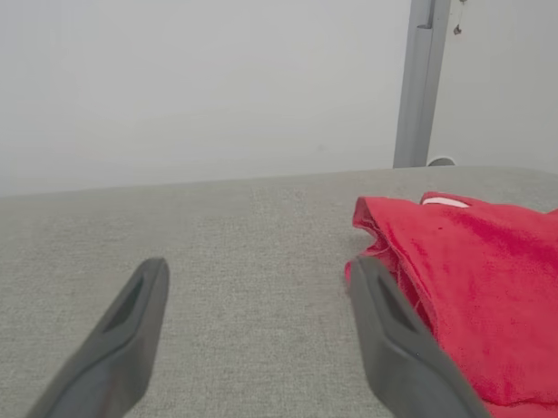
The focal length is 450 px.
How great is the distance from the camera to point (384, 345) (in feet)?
0.27

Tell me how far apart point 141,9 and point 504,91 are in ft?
1.66

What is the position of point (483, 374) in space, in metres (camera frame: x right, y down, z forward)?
(0.093, 0.076, 0.214)

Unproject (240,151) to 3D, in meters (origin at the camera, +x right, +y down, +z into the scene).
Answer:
(-0.052, -0.078, 0.605)

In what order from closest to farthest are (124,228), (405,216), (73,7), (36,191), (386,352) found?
(386,352) → (405,216) → (124,228) → (73,7) → (36,191)

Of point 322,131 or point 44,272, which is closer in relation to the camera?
point 44,272

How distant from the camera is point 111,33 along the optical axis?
1.658ft

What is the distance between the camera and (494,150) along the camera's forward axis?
2.292 ft

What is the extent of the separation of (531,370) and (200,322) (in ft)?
0.56

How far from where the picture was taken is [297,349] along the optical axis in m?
0.25

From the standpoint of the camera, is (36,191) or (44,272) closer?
(44,272)

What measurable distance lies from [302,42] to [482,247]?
14.38 inches

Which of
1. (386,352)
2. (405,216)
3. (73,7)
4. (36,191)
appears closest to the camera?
(386,352)

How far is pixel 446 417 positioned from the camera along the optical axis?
69 mm

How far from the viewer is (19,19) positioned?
48.2 cm

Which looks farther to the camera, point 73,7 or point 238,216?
point 73,7

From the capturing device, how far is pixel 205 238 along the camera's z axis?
33.8 centimetres

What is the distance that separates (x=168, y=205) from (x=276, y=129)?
250 mm

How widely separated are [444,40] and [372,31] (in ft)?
0.40

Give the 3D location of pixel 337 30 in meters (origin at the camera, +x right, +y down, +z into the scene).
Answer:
(0.070, -0.216, 0.537)

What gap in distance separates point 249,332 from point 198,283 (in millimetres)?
55

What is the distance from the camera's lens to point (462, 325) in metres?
0.23

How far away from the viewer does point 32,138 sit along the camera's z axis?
559 millimetres
